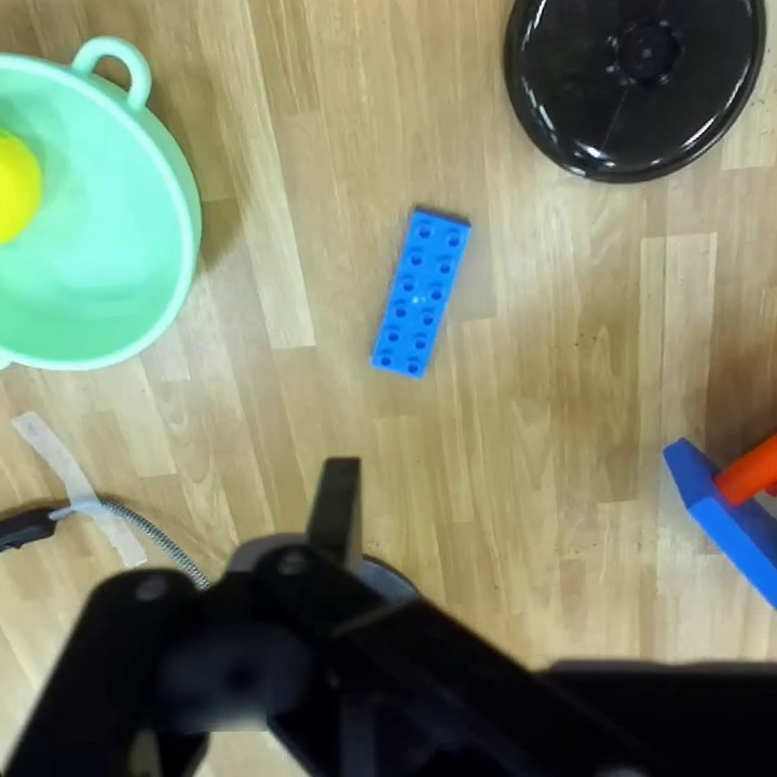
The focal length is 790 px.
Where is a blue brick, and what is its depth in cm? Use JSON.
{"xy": [421, 292], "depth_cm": 44.1}
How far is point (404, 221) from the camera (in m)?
0.432
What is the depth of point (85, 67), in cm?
37.1
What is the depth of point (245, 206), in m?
0.429
